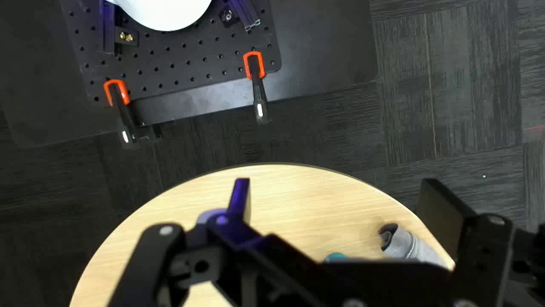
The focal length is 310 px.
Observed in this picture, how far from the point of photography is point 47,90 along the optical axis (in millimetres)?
495

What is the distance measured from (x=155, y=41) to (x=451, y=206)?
474 mm

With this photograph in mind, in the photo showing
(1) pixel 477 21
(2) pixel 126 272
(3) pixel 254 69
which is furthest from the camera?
(1) pixel 477 21

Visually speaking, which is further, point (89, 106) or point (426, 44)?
point (426, 44)

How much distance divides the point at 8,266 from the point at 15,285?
3.62 inches

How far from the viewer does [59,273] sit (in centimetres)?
139.0

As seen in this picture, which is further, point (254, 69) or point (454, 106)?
point (454, 106)

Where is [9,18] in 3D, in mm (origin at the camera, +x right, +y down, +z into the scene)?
(-405, -206, 475)

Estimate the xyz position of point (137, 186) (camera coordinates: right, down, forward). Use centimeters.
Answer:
(-59.2, 13.8, 134.0)

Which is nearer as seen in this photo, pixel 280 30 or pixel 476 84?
pixel 280 30

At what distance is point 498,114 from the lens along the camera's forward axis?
132.6 cm

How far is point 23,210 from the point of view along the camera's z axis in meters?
1.338

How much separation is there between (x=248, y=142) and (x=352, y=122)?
1.470 ft

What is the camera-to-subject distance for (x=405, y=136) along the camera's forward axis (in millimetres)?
1333

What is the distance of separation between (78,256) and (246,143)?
903mm

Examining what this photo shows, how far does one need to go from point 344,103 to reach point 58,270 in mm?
1448

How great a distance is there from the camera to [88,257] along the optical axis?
1.386 metres

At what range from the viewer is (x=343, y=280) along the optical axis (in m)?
0.079

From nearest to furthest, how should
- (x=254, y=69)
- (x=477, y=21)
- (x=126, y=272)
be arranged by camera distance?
(x=126, y=272)
(x=254, y=69)
(x=477, y=21)

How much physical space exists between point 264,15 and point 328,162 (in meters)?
0.934

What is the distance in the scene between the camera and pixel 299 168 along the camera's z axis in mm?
628

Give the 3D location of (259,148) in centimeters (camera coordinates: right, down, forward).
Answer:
(-6.6, -2.6, 132.7)

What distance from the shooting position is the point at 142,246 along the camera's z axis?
0.099m
